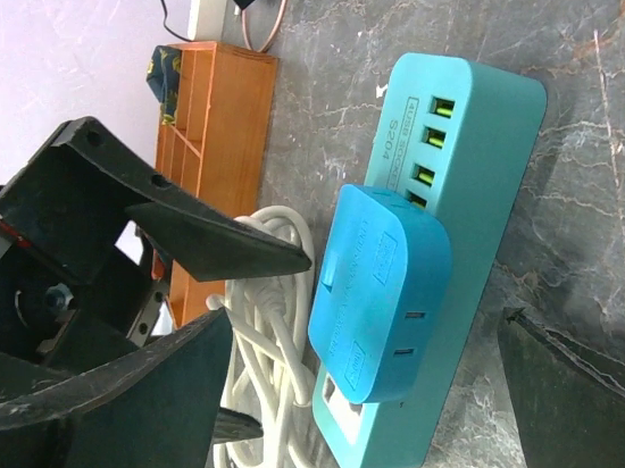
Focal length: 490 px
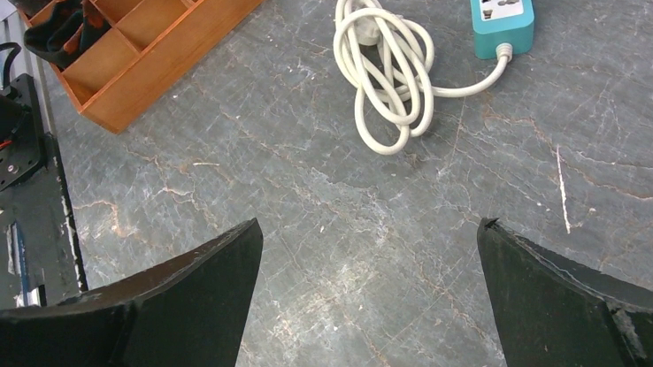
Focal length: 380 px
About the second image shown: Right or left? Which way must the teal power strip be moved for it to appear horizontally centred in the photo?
Left
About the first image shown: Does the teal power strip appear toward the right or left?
Right
